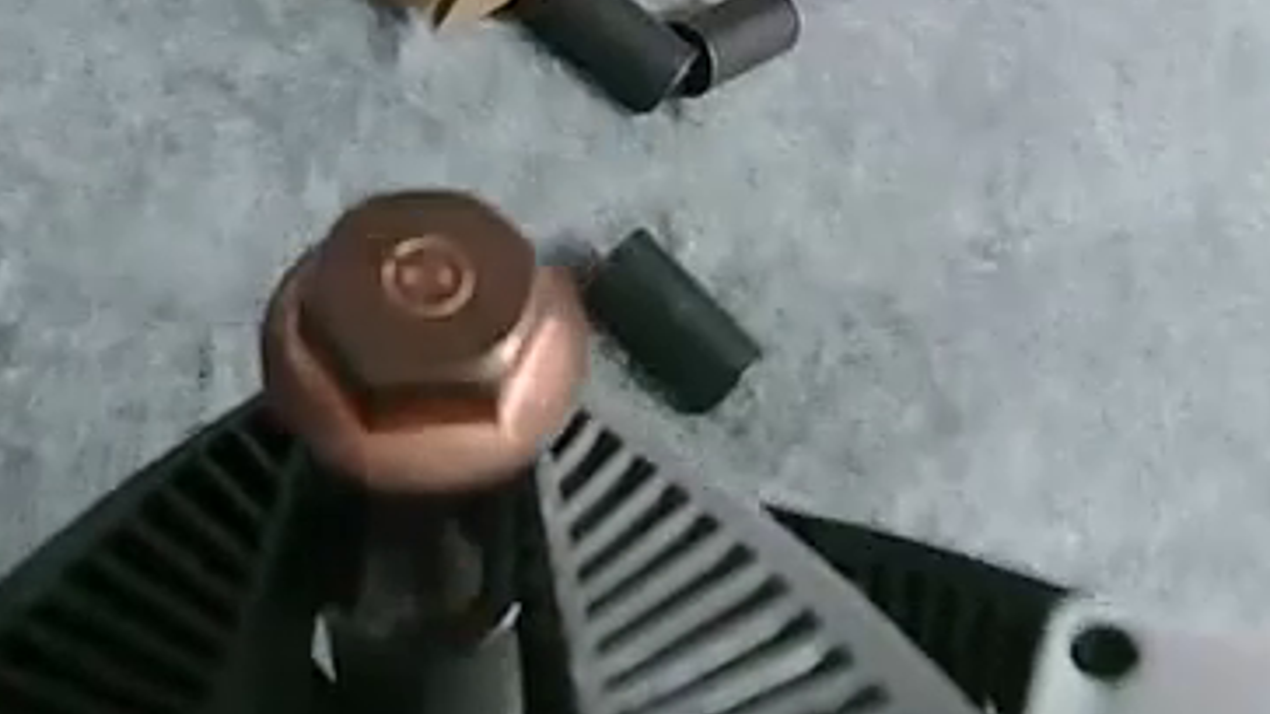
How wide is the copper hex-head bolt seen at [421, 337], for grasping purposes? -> The real width of the copper hex-head bolt seen at [421, 337] is roughly 0.8 in.
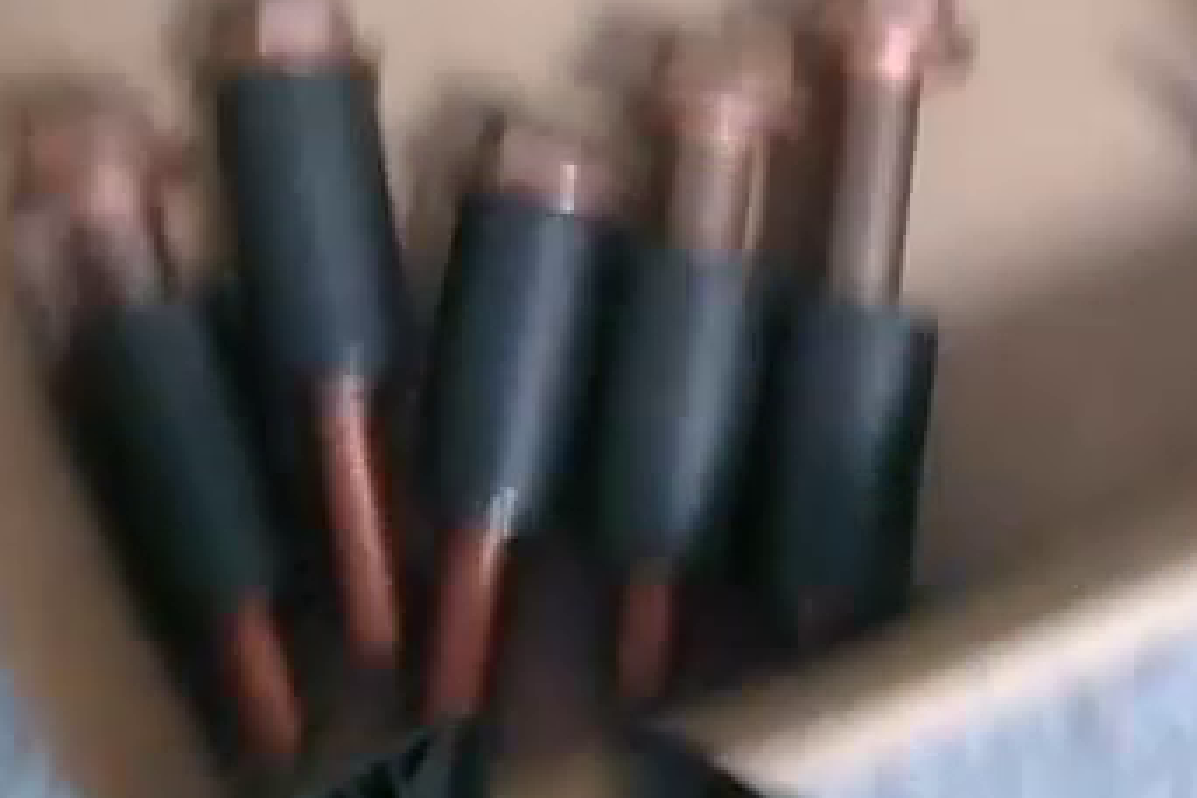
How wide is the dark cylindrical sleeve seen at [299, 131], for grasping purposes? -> The real width of the dark cylindrical sleeve seen at [299, 131] is roughly 0.7 in.
